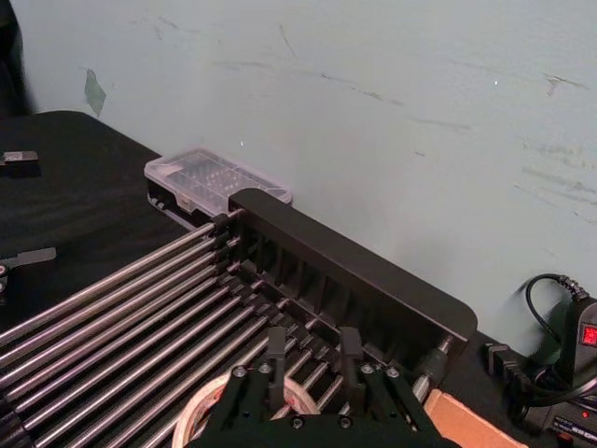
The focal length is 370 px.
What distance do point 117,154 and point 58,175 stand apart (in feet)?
0.293

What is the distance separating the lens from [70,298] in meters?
0.232

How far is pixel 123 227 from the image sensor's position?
0.413 meters

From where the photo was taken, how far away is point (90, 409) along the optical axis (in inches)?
9.37

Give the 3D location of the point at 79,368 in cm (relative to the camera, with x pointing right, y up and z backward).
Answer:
(-15.6, -9.8, -25.6)

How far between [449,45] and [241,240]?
0.750 feet

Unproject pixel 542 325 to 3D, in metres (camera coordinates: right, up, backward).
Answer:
(0.192, -0.076, -0.289)

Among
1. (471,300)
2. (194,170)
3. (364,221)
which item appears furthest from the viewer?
(194,170)

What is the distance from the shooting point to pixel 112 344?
275 mm

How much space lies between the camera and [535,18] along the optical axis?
22.2cm

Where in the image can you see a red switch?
(590,335)

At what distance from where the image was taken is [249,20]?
0.360m

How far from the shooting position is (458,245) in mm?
318

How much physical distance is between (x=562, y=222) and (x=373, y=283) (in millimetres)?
142

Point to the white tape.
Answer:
(210, 410)

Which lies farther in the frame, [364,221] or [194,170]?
[194,170]

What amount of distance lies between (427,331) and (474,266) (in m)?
0.109

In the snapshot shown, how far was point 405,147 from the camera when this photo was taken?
1.020 ft

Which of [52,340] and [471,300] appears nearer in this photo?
[52,340]
